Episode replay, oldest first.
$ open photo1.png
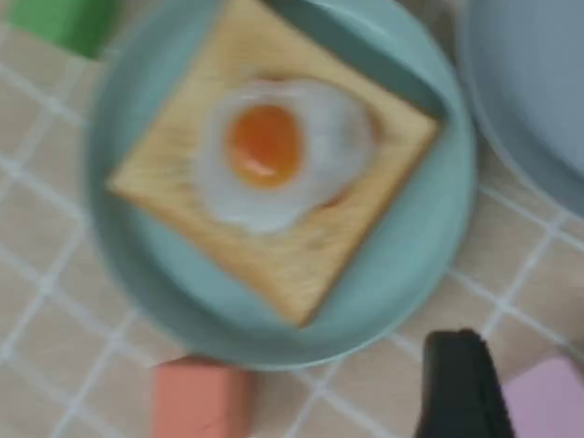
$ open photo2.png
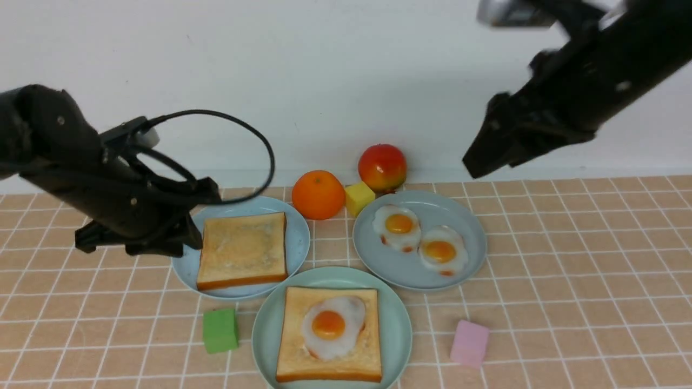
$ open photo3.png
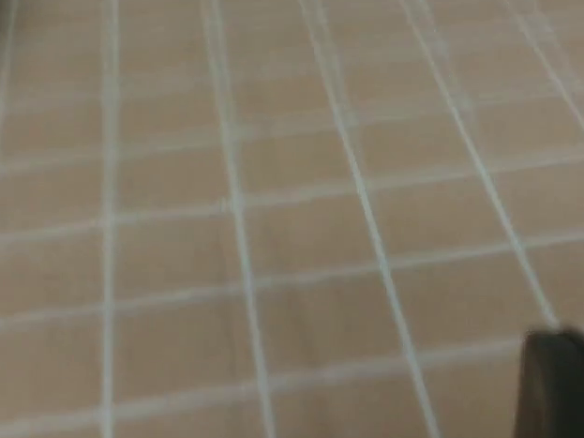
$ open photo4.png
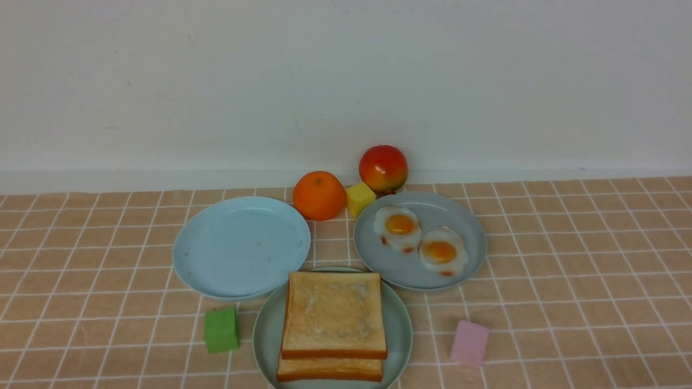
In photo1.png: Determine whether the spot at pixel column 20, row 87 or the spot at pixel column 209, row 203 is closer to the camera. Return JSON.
{"estimate": "spot at pixel column 209, row 203"}
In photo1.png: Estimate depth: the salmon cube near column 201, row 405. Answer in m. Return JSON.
{"estimate_m": 0.380}
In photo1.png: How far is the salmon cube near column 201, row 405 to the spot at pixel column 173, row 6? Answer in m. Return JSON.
{"estimate_m": 0.190}
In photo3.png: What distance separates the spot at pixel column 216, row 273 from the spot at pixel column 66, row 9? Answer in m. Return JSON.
{"estimate_m": 0.196}
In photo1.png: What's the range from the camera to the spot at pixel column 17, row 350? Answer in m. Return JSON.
{"estimate_m": 0.446}
